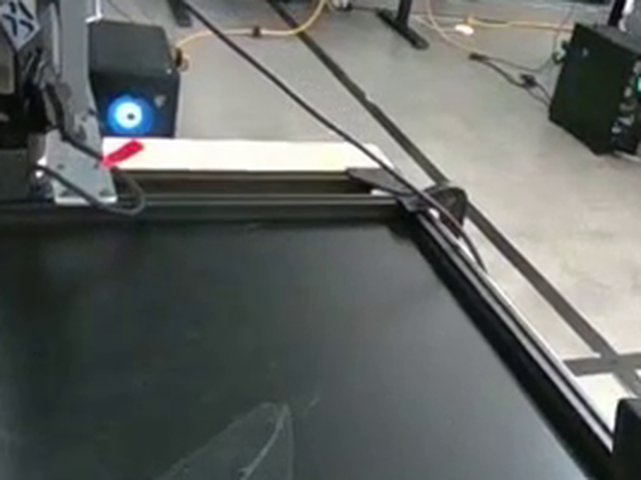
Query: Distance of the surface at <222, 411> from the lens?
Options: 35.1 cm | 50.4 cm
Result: 50.4 cm
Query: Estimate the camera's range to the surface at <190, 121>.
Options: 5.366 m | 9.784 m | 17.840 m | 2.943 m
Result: 2.943 m
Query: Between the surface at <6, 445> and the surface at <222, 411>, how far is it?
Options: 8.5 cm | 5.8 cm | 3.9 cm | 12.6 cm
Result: 12.6 cm
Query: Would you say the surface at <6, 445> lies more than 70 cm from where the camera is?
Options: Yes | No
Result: No
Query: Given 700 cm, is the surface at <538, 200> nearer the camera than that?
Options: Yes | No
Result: Yes
